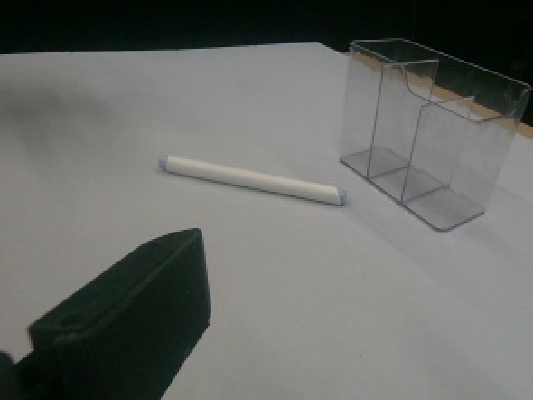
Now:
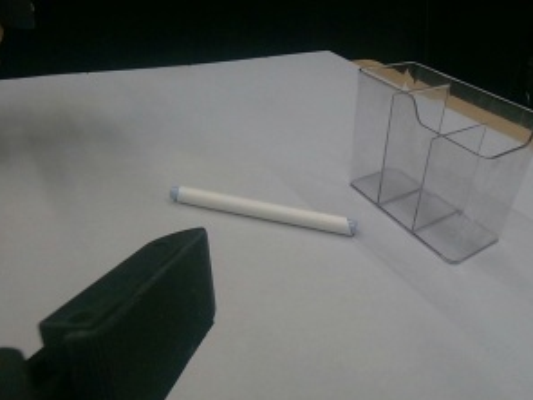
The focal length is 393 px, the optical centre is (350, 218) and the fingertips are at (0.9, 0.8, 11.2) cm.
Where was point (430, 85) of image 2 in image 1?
[420, 59]
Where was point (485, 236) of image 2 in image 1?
[471, 208]
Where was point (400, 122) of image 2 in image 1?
[389, 94]
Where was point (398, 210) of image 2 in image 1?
[387, 184]
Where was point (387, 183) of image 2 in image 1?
[376, 160]
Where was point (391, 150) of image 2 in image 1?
[380, 128]
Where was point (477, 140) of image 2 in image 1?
[466, 107]
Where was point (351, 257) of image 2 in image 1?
[341, 227]
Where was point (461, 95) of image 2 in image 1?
[449, 70]
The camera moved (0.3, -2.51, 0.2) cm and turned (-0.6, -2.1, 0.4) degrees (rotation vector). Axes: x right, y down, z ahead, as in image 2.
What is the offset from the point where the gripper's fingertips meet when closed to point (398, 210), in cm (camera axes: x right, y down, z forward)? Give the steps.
Same point in image 1: (387, 184)
Lens distortion: small
With the camera's turn undone = (387, 184) rotated by (0.6, 2.1, -0.4) degrees = (401, 179)
Shift in y = 179 − 210 = -31 px
Pixels from centre = 179 − 218 = -39 px
Depth = (focal length × move down − pixels from centre × move ahead) / shift = (393 × (-2.51) − (-39) × 0.2) / (-31) = (-986.43 − (-7.8)) / (-31) = -978.63 / (-31) = 31.6 cm
Right of the camera = (x − centre x) × depth / focal length = (398 − 350) × 31.6 / 393 = 3.9 cm
Down from the camera = (y − centre y) × depth / focal length = (210 − 218) × 31.6 / 393 = -0.6 cm
Offset = (right, down, depth) − fingertips = (3.9, -0.6, 31.6) − (0.9, 0.8, 11.2) = (3.0, -1.4, 20.4) cm
Is that point where the fingertips would close? no
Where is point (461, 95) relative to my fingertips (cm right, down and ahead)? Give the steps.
Same point in image 1: (449, 70)
Lens distortion: small
With the camera's turn undone = (449, 70) rotated by (0.6, 2.1, -0.4) degrees = (464, 63)
Shift in y = 63 − 95 = -32 px
Pixels from centre = 63 − 218 = -155 px
Depth = (focal length × move down − pixels from centre × move ahead) / shift = (393 × (-2.51) − (-155) × 0.2) / (-32) = (-986.43 − (-31)) / (-32) = -955.43 / (-32) = 29.9 cm
Right of the camera = (x − centre x) × depth / focal length = (461 − 350) × 29.9 / 393 = 8.4 cm
Down from the camera = (y − centre y) × depth / focal length = (95 − 218) × 29.9 / 393 = -9.4 cm
Offset = (right, down, depth) − fingertips = (8.4, -9.4, 29.9) − (0.9, 0.8, 11.2) = (7.5, -10.2, 18.7) cm
Is that point where the fingertips would close? no
